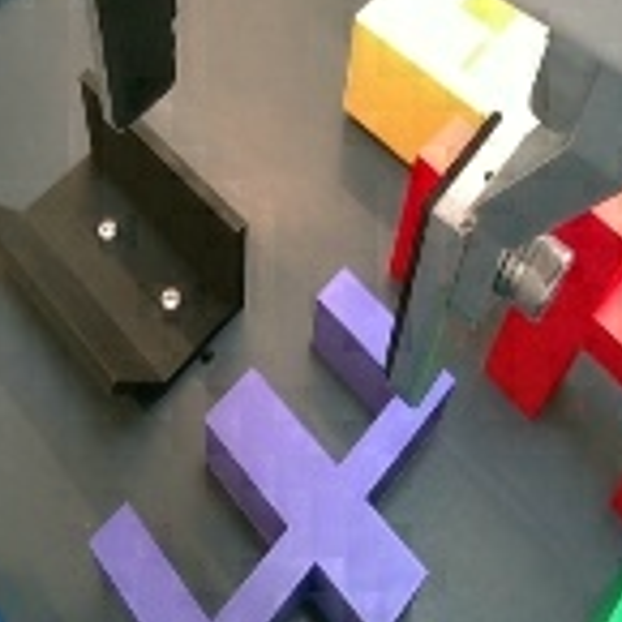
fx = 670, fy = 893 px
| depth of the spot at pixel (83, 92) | 35.9cm |
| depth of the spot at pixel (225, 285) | 34.1cm |
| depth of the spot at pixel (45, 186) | 38.1cm |
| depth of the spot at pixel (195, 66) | 43.8cm |
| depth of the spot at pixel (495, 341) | 33.5cm |
